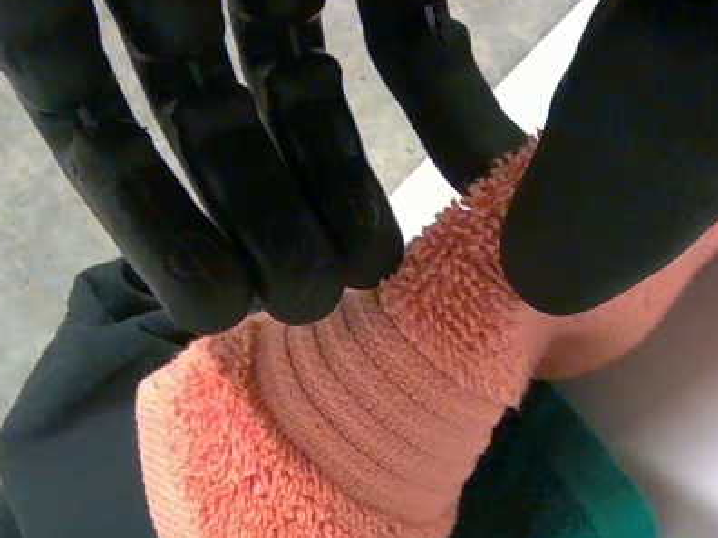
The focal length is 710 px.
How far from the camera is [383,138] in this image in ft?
2.049

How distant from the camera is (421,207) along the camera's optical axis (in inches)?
21.80

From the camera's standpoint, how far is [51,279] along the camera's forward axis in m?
0.562

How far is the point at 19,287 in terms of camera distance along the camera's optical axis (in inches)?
21.93

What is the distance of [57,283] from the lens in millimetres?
563

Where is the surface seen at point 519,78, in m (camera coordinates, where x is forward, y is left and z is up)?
(0.611, -0.135, 0.159)

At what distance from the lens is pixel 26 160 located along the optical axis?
54.3cm

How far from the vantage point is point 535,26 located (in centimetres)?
64.5

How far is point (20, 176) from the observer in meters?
0.544

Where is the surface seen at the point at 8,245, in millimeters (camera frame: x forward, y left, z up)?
(550, 267, 17)

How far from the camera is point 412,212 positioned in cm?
55.7
